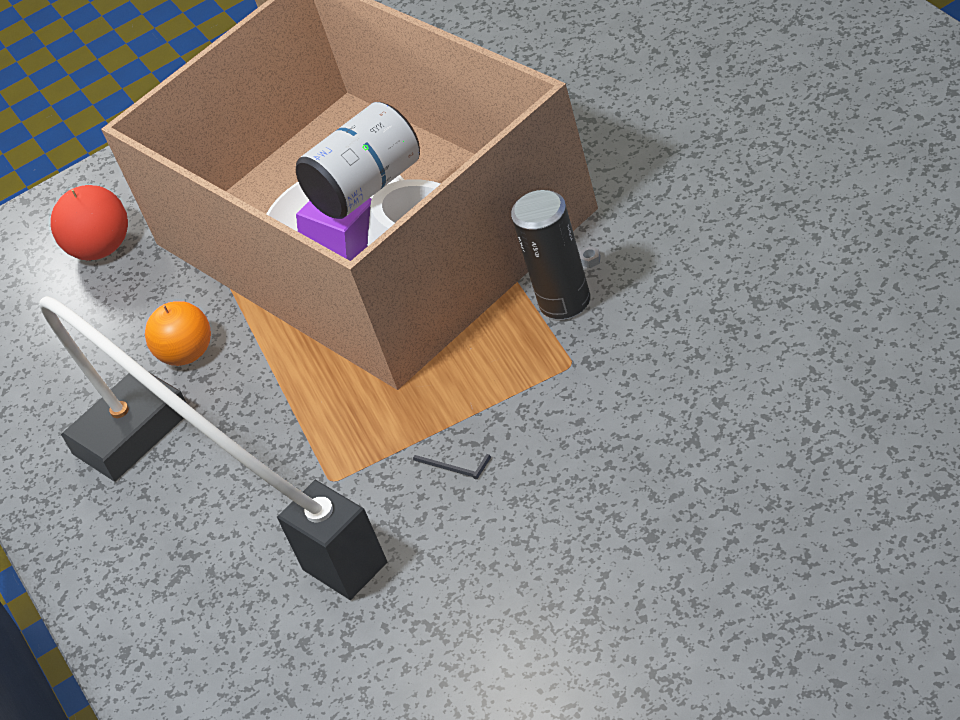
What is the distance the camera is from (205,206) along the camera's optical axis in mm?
2012

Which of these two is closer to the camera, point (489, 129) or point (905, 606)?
point (905, 606)

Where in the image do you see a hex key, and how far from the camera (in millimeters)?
(455, 468), 1869 millimeters

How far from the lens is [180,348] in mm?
2022

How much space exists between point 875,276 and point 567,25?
0.566 m

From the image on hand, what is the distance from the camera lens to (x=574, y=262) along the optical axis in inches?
76.05

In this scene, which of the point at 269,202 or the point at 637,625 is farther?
the point at 269,202

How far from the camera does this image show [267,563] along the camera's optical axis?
1851 millimetres

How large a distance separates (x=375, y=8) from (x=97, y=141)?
1.434 metres

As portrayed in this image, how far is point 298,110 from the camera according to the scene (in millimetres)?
2264

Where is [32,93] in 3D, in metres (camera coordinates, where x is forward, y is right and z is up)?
(3.590, -0.809, 0.482)

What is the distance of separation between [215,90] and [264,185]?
125 mm

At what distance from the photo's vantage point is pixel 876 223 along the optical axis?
196.7cm

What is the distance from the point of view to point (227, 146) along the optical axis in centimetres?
221.0

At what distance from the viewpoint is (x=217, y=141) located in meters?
2.196

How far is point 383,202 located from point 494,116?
0.172 m

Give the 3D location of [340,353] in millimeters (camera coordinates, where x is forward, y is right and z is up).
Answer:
(2012, -141, 7)

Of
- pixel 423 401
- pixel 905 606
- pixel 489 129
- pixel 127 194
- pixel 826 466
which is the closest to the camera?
pixel 905 606
